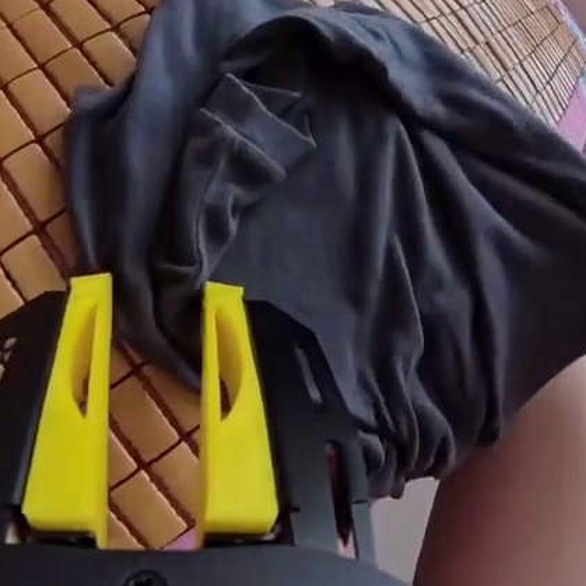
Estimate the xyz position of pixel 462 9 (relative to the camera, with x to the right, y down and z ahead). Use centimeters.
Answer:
(20.5, -28.8, 34.9)

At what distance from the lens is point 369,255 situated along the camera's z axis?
0.212m

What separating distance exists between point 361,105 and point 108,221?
6.43 inches

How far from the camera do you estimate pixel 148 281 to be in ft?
0.535

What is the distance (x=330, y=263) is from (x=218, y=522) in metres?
0.159

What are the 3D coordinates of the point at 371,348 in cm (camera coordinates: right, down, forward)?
(4.3, 2.9, 21.3)

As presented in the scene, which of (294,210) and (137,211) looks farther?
(294,210)

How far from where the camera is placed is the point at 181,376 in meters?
0.166

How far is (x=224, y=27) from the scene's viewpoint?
0.191 m

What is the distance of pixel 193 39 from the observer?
18.0cm

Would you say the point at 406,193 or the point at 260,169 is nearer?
the point at 260,169

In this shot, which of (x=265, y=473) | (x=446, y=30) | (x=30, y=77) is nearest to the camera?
(x=265, y=473)

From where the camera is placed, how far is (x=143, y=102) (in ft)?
0.515

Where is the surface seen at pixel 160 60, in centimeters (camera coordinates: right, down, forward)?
(-5.8, -11.5, 16.5)

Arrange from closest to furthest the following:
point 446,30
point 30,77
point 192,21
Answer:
1. point 30,77
2. point 192,21
3. point 446,30

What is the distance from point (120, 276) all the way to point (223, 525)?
0.125 m

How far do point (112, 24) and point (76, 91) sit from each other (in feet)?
0.174

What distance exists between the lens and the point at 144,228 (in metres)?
0.160

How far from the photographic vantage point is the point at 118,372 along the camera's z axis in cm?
15.9

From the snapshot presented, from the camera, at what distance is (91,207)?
15.3 cm

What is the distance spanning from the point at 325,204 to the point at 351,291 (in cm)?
4.7

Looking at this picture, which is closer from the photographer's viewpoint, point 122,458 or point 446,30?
point 122,458

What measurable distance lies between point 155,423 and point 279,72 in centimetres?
19.4
